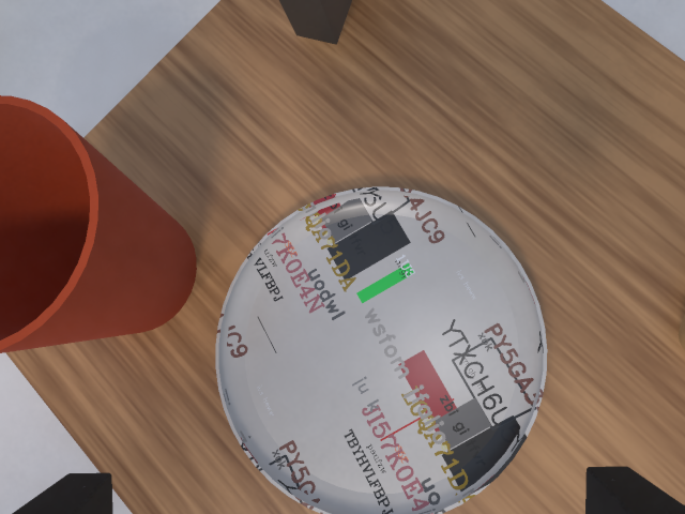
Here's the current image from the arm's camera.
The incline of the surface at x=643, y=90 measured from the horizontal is 0 deg.
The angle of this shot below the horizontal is 75 deg.
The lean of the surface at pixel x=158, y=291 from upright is 7 deg.
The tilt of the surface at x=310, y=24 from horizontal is 90 deg.
